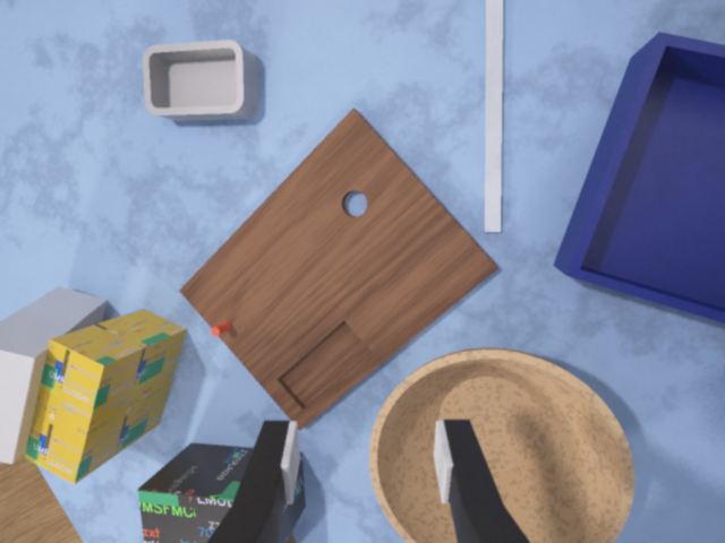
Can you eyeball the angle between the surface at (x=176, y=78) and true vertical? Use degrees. 90°
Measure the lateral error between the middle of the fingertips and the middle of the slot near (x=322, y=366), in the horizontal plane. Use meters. 0.09m
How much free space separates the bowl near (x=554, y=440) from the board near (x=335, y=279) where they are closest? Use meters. 0.03m
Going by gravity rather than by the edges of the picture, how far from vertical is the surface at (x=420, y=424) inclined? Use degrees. 38°
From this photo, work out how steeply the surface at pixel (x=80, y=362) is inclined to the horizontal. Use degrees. 1°
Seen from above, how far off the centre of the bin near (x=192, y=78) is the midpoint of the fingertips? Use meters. 0.21m
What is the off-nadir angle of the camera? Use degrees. 16°
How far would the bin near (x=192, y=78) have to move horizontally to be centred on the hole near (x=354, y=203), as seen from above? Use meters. 0.13m
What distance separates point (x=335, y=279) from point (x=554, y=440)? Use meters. 0.18m
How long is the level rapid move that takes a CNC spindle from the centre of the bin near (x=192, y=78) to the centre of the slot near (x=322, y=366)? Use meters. 0.21m
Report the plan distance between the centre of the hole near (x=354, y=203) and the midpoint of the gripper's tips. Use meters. 0.08m
